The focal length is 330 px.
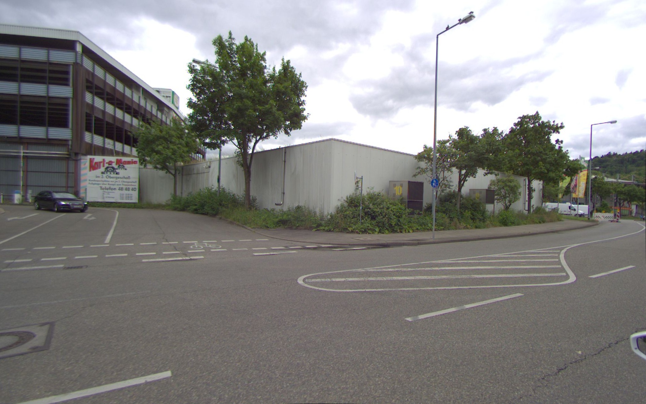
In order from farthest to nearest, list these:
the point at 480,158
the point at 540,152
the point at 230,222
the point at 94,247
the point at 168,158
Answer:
1. the point at 540,152
2. the point at 168,158
3. the point at 480,158
4. the point at 230,222
5. the point at 94,247

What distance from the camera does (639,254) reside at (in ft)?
36.3

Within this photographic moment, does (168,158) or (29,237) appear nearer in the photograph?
(29,237)

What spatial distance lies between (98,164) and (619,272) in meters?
39.5

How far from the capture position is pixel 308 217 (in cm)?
1770

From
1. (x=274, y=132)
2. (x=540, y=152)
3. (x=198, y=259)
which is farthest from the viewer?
(x=540, y=152)

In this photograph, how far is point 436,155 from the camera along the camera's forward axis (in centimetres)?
2131

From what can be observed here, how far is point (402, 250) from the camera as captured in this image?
37.3 feet

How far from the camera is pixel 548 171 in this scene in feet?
96.4

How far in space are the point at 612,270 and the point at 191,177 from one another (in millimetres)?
32834

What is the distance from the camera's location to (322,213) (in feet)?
57.4

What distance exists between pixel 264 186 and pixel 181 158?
13.4 m

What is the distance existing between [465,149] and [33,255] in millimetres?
21324

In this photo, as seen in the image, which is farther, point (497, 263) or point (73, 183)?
point (73, 183)

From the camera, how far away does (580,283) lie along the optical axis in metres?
6.55

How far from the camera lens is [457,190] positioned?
2344cm

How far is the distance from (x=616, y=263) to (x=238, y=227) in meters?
14.6

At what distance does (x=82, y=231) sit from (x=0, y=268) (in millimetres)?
6522

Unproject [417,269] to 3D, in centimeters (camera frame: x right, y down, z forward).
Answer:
(214, 145, 770)

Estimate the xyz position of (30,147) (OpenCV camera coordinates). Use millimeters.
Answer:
(-29571, -5499, 33174)

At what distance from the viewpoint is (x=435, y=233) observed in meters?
16.6

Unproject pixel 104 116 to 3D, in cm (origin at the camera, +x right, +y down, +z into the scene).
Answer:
(-2612, -993, 3920)

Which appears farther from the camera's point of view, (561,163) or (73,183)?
(73,183)
